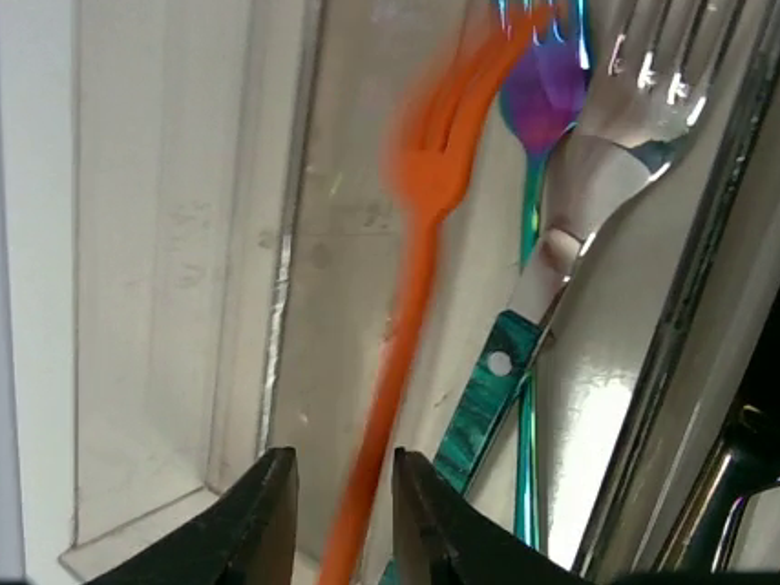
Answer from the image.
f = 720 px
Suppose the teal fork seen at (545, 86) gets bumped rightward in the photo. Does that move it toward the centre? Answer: No.
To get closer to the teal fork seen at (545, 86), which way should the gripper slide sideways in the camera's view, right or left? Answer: Right.
